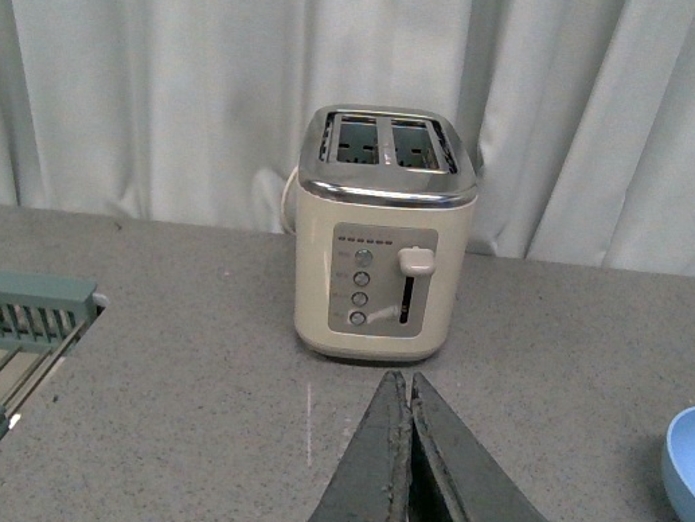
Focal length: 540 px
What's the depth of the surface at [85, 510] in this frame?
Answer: Around 36.4 centimetres.
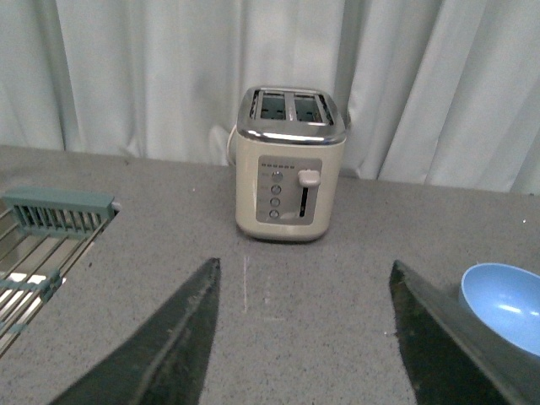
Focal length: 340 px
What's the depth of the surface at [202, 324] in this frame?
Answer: Around 8.4 centimetres.
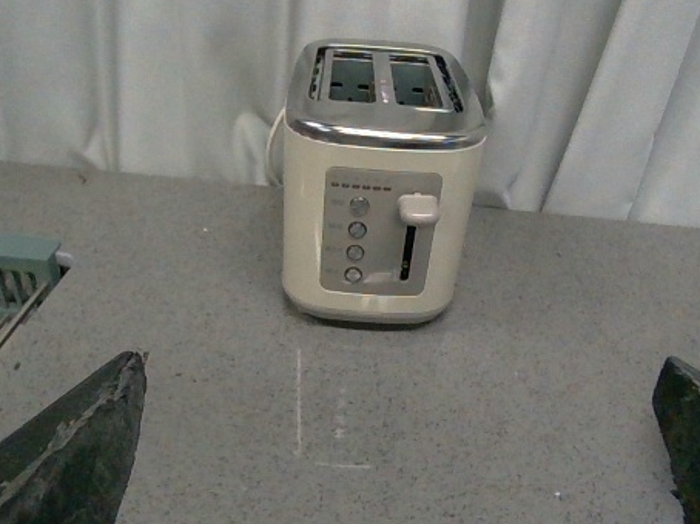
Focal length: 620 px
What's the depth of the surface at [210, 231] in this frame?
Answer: Around 65.0 centimetres.
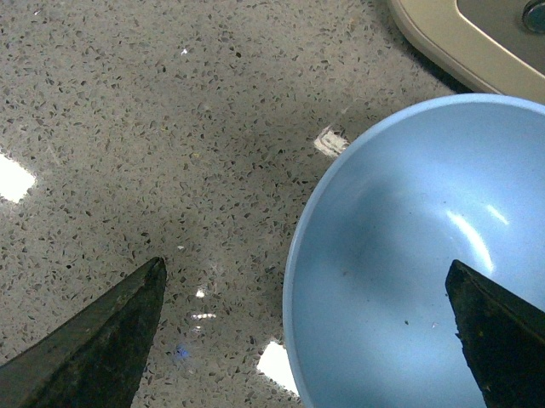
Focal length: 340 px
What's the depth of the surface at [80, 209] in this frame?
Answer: Around 14.5 centimetres.
